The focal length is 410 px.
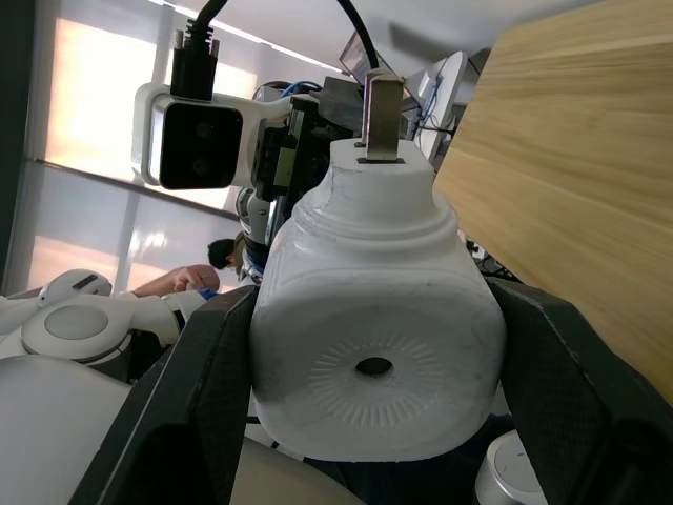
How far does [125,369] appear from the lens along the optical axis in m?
0.284

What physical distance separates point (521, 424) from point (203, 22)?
0.663 ft

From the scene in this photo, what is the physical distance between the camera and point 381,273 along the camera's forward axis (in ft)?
0.259

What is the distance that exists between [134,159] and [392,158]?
6.25 inches

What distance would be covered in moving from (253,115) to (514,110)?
427 millimetres

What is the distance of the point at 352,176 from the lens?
0.083 meters

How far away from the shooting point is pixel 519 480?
1.013 feet

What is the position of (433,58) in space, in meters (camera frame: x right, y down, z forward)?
(0.238, -0.491, 1.039)

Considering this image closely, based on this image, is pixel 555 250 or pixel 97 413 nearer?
pixel 97 413

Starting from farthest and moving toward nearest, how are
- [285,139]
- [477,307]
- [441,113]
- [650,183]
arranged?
1. [441,113]
2. [650,183]
3. [285,139]
4. [477,307]

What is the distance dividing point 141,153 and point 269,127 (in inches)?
2.40

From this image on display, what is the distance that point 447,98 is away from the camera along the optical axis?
866 millimetres

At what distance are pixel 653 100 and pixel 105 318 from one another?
17.97 inches

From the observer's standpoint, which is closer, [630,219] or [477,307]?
[477,307]

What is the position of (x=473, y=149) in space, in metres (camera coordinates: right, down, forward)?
(0.197, -0.151, 0.607)

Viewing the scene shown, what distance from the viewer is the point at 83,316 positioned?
0.291 meters

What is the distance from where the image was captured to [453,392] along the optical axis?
9.2 centimetres

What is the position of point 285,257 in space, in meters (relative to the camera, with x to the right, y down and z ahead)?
(-0.011, 0.001, 0.088)

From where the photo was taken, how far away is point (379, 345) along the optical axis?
0.085m

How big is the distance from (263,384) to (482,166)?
21.41 inches

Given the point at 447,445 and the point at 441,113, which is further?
the point at 441,113

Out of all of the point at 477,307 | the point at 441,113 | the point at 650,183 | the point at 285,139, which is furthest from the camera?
the point at 441,113

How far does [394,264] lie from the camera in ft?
0.267
